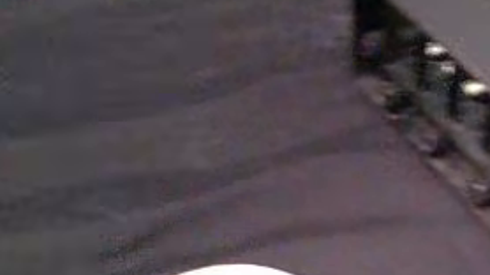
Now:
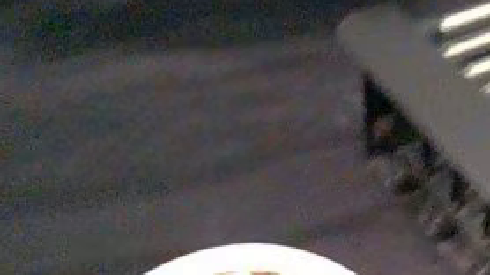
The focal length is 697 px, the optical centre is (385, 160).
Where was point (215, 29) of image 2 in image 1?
out of view
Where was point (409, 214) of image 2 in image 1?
[402, 132]
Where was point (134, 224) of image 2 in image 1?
[112, 148]
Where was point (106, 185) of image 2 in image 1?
[80, 109]
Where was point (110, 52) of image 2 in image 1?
out of view
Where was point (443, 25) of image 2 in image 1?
out of view
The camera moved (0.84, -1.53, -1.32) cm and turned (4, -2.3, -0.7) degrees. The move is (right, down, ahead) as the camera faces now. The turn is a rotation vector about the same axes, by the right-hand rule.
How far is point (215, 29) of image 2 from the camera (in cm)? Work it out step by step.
Match in image 1: out of view, so can't triangulate
Estimated depth ≈ 44.8 cm
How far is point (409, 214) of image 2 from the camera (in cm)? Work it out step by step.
Match in image 1: (402, 132)
Lens distortion: small
Corrected for the turn = (402, 132) rotated by (-4, 2.3, 0.7) degrees = (430, 181)
Shift in y = 181 − 214 = -33 px
Pixels from centre = 181 − 160 = 21 px
Depth = (focal length × move down − pixels from centre × move ahead) / shift = (697 × (-1.53) − 21 × (-1.32)) / (-33) = (-1066.41 − (-27.72)) / (-33) = -1038.69 / (-33) = 31.5 cm
